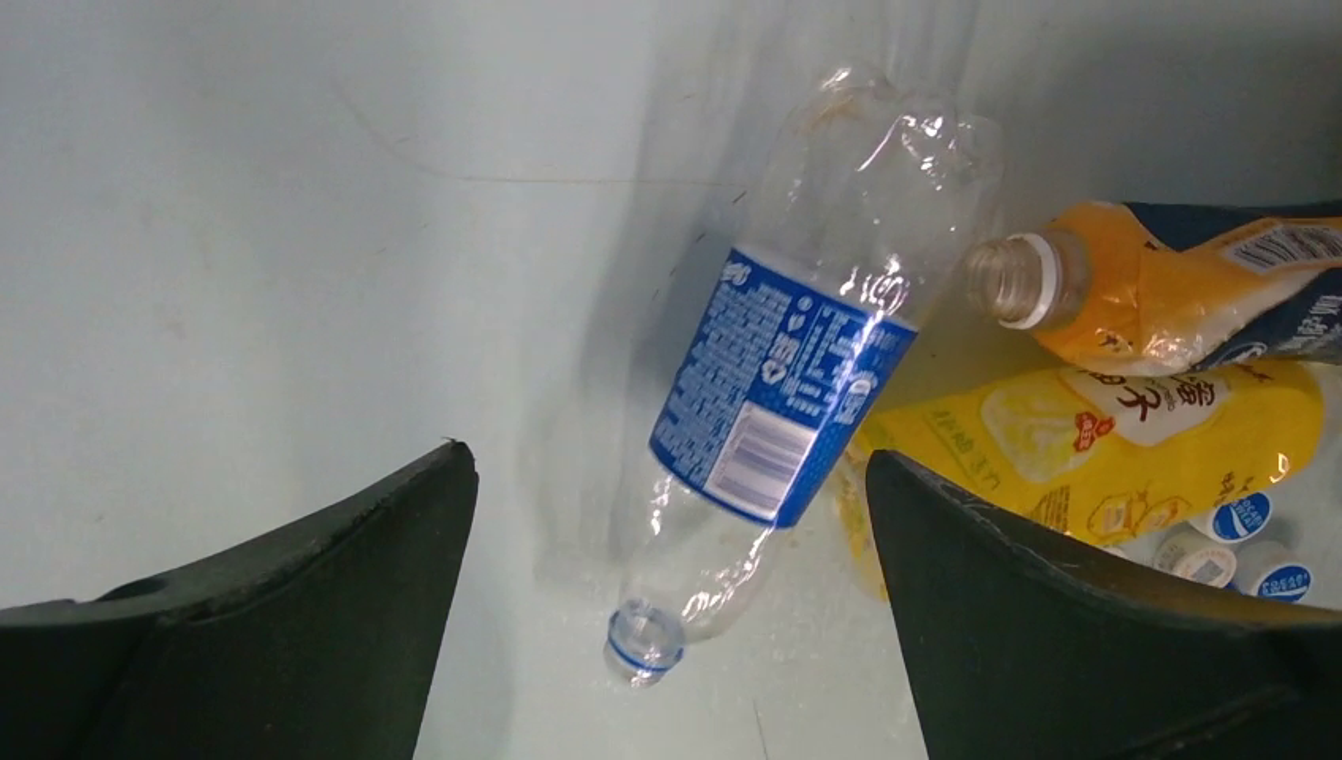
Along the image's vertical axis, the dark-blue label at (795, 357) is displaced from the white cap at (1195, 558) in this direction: up.
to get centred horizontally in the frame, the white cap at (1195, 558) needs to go left.
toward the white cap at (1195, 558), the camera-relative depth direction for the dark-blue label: farther
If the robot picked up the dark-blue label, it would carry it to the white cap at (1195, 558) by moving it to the right in the frame.
